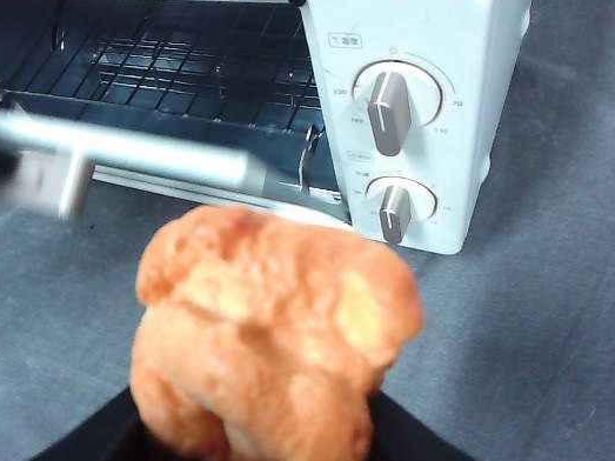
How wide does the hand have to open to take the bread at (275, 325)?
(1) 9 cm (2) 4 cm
2
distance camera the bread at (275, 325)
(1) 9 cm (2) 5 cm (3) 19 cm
1
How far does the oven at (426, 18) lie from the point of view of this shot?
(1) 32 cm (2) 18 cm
2
